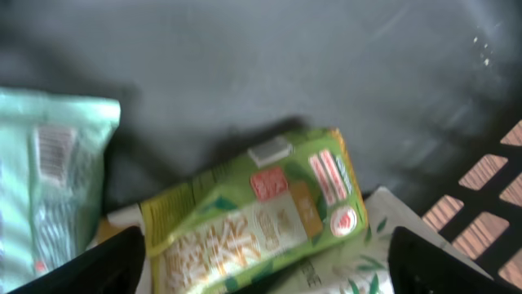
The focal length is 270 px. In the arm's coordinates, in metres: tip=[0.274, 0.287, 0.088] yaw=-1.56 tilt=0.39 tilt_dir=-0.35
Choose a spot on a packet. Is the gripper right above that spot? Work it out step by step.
Packet: pixel (57, 127)
Where the gripper would land: (252, 216)
Error right in the image ~ -0.095 m
Error up in the image ~ 0.039 m
Image right, in the arm's axes = (cos(yaw), sin(yaw)) = (cos(-1.56), sin(-1.56)) = (0.011, -1.000)
Image up, in the arm's axes = (-sin(yaw), cos(yaw)) = (1.000, 0.011)
Move = error right * image right + error up * image up = -0.095 * (0.011, -1.000) + 0.039 * (1.000, 0.011) = (0.038, 0.095) m
Target = tip + move = (0.274, 0.287) + (0.038, 0.095) = (0.312, 0.382) m
Length of the move = sqrt(0.038**2 + 0.095**2) = 0.102 m
Lined up (within 0.02 m)? 0.102 >= 0.02, so no
